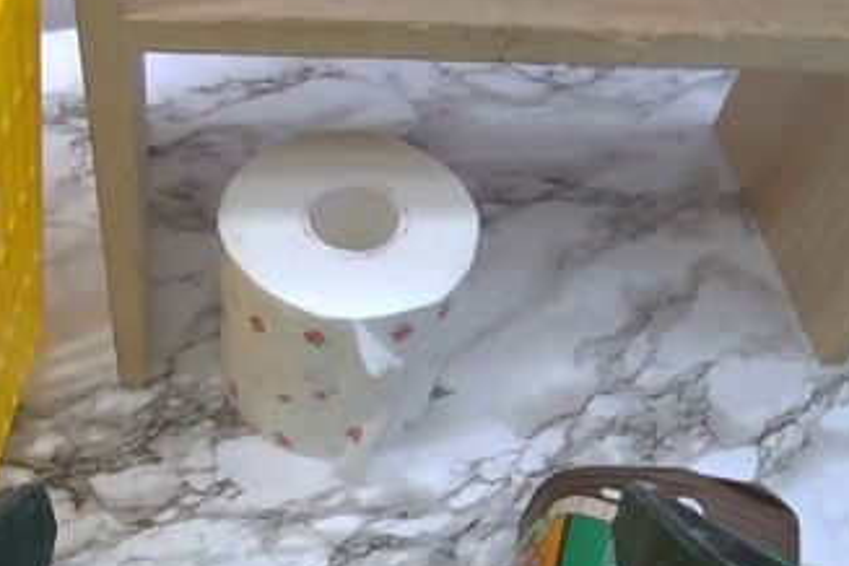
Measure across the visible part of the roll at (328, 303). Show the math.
Real span ≈ 15.3 cm
Edge pixels: (291, 450), (373, 134)
Apparent span = sqrt((373 - 291)^2 + (450 - 134)^2) = 326 px
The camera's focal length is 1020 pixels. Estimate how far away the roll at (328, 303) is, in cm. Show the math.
Depth = focal length * real span / apparent span = 1020 * 15.3 / 326 = 47.9 cm
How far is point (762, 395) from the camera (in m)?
0.555
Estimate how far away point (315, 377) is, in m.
0.439
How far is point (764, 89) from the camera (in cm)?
61.2
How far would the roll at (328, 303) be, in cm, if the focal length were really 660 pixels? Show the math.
Depth = focal length * real span / apparent span = 660 * 15.3 / 326 = 31.0 cm
